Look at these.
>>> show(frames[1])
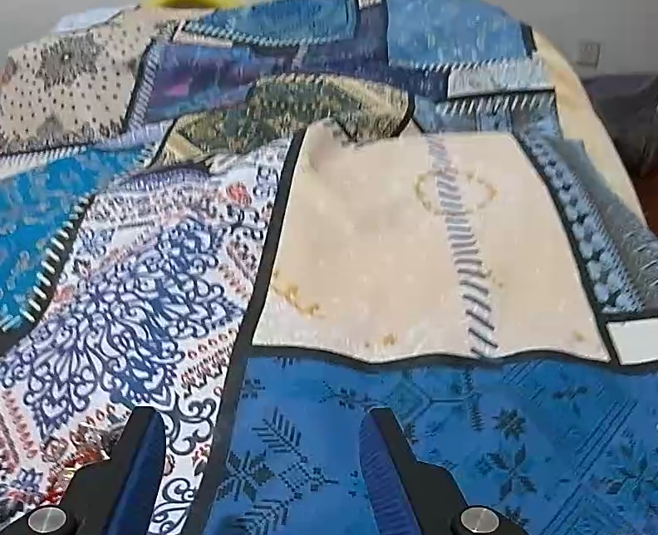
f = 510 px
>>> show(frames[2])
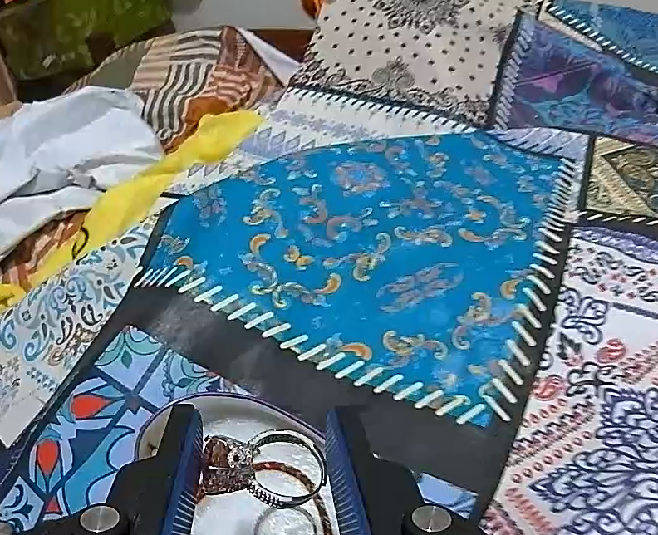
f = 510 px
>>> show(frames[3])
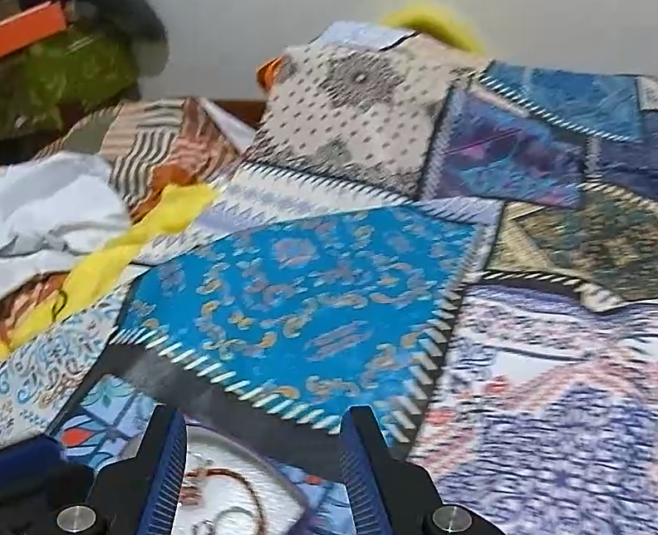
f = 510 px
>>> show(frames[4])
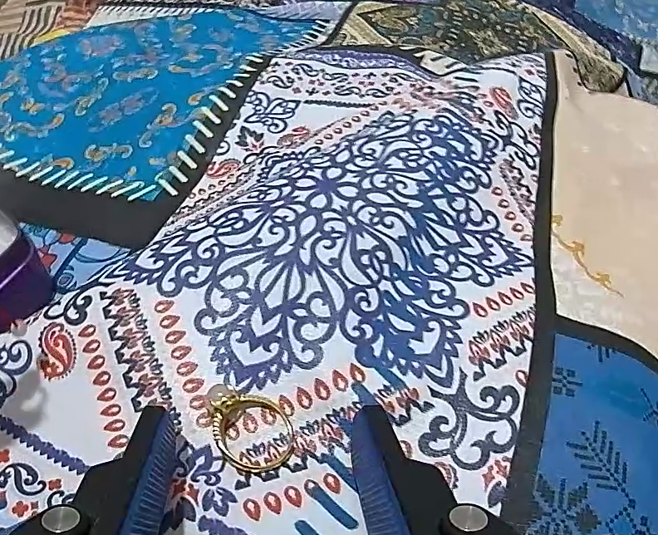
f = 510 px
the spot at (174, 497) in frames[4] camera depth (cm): 10.9
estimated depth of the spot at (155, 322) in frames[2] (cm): 25.2
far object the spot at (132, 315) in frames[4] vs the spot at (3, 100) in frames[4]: spot at (3, 100) in frames[4]
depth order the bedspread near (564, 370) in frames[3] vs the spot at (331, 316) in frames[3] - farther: spot at (331, 316) in frames[3]
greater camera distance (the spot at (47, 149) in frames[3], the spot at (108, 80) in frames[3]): spot at (108, 80) in frames[3]
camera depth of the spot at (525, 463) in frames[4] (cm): 11.5
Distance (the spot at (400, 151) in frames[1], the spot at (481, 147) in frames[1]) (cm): 6.4
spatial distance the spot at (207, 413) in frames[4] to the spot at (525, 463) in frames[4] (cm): 8.3
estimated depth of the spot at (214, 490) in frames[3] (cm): 23.3
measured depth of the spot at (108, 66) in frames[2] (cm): 101.1
